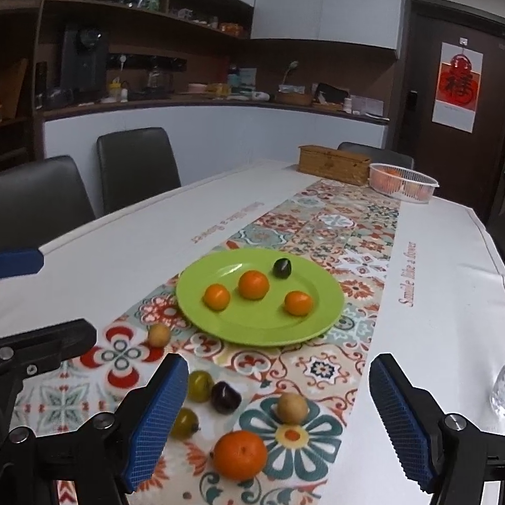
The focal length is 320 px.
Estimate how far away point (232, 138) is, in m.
1.84
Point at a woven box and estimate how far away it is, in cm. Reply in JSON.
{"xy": [321, 162], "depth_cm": 109.7}
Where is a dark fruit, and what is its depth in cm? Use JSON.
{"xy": [227, 398], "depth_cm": 25.6}
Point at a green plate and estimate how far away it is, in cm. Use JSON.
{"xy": [247, 321], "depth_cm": 37.3}
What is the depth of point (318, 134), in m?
1.96
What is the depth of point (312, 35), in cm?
163.7
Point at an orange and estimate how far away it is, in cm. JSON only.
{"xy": [238, 456], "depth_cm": 19.9}
